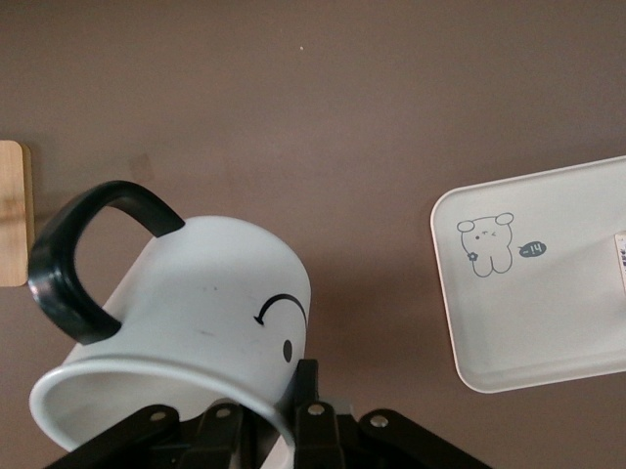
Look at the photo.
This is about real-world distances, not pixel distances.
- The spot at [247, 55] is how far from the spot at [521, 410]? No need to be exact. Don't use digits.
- Forty-eight centimetres
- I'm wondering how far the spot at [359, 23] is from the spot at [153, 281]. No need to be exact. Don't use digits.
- Thirty-seven centimetres
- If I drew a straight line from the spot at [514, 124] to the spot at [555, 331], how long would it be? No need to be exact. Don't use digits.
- Twenty-two centimetres
